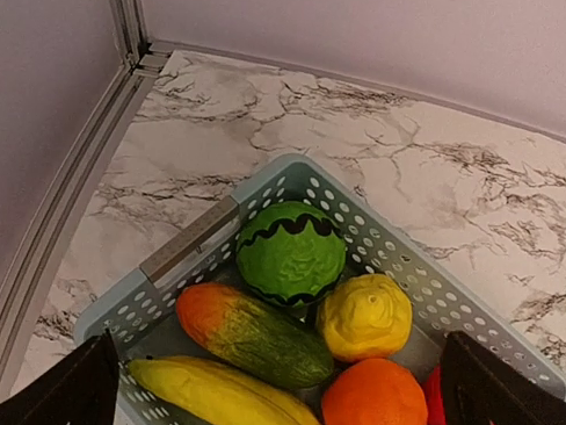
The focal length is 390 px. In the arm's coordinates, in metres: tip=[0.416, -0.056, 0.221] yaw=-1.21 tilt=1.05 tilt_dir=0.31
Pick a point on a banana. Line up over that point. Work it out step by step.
Banana: at (232, 400)
Going straight down, the gripper lands at: (257, 385)
Gap right in the image ≈ -0.016 m
Gap up in the image ≈ -0.010 m
Image right, in the arm's axes = (cos(yaw), sin(yaw)) = (cos(-1.21), sin(-1.21)) = (0.353, -0.936)
Image up, in the arm's axes = (-sin(yaw), cos(yaw)) = (0.936, 0.353)
Move = gap right × image right + gap up × image up = -0.016 × (0.353, -0.936) + (-0.010) × (0.936, 0.353) = (-0.015, 0.011) m
New position = tip + move = (0.416, -0.056) + (-0.015, 0.011) = (0.401, -0.045) m
Length of the move = √((-0.015)² + 0.011²) = 0.019 m
Lined up before moving (within 0.02 m)? 0.019 < 0.02, so yes
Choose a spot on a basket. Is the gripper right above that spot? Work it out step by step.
Basket: at (136, 309)
Going straight down, the gripper lands at: (257, 385)
Gap right in the image ≈ -0.084 m
Gap up in the image ≈ 0.047 m
Image right, in the arm's axes = (cos(yaw), sin(yaw)) = (cos(-1.21), sin(-1.21)) = (0.353, -0.936)
Image up, in the arm's axes = (-sin(yaw), cos(yaw)) = (0.936, 0.353)
Move = gap right × image right + gap up × image up = -0.084 × (0.353, -0.936) + 0.047 × (0.936, 0.353) = (0.014, 0.095) m
New position = tip + move = (0.416, -0.056) + (0.014, 0.095) = (0.430, 0.039) m
Length of the move = √(0.014² + 0.095²) = 0.096 m
Lined up (within 0.02 m)? 0.096 ≥ 0.02, so no
